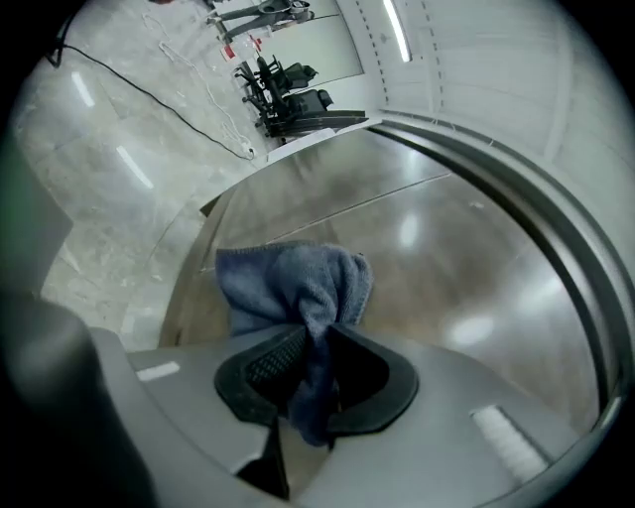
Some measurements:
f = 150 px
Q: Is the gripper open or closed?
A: The gripper is closed on a cloth.
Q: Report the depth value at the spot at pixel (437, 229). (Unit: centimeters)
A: 12.5
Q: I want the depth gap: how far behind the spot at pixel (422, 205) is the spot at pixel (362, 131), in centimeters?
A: 22.6
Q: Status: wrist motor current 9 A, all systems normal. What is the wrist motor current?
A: 9 A
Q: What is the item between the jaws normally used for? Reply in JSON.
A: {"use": "wiping and drying surfaces"}
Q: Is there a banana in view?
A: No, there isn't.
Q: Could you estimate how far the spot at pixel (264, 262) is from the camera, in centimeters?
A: 12.6
